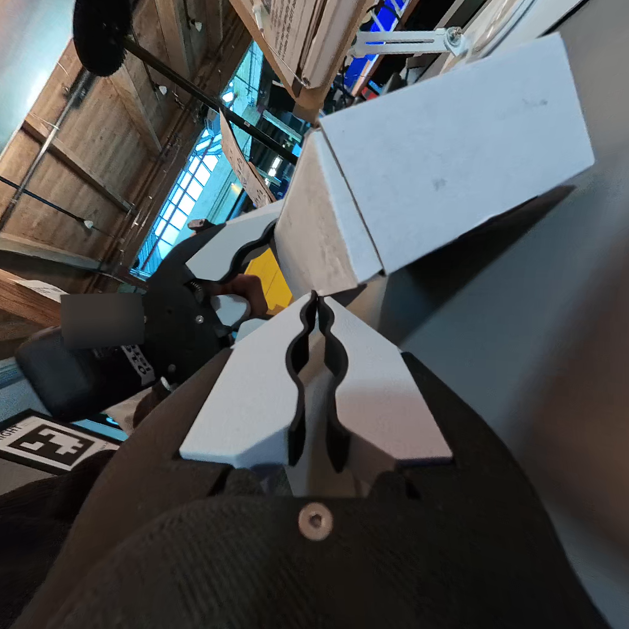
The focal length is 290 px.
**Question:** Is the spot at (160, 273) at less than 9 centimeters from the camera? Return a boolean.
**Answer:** false

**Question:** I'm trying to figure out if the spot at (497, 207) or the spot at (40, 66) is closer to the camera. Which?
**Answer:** the spot at (497, 207)

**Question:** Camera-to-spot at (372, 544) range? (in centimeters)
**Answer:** ~4.6 centimeters

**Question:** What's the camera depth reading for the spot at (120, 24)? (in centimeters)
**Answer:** ~147.2 centimeters

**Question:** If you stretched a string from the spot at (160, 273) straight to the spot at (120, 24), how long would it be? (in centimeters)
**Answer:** ~206.3 centimeters

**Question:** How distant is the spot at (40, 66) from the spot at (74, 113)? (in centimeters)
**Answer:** ~227.1 centimeters

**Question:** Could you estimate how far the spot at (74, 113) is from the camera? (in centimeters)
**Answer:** ~358.3 centimeters

